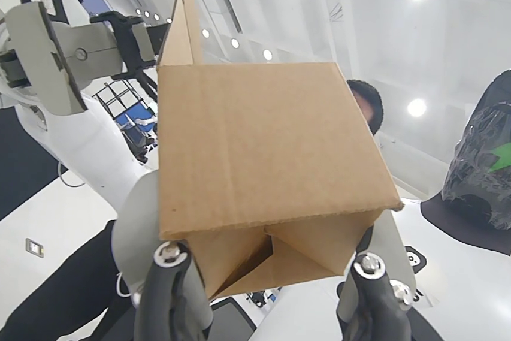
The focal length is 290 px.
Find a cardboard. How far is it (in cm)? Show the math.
Position in the image: (274, 178)
Edges: (158, 141), (373, 140)
Span in the image = sqrt((373 - 158)**2 + (141 - 140)**2) = 215 px
True span ~ 8.2 cm
Depth = focal length * true span / span in the image = 290 * 8.2 / 215 = 11.1 cm
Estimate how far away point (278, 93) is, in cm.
12.3
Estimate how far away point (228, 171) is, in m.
0.102
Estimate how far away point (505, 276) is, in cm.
32.9
